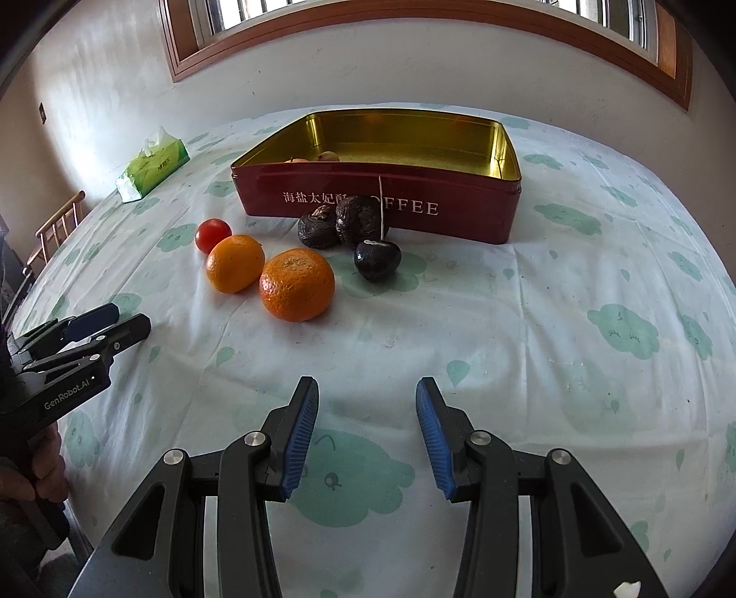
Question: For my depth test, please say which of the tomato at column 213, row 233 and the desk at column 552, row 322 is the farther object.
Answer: tomato

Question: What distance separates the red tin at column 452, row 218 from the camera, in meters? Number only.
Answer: 0.181

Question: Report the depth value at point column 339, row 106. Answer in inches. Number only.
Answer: 18.5

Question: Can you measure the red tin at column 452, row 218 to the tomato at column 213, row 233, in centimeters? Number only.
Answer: 17.9

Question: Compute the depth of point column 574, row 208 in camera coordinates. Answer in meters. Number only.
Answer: 0.212

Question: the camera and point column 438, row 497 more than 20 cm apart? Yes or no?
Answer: no

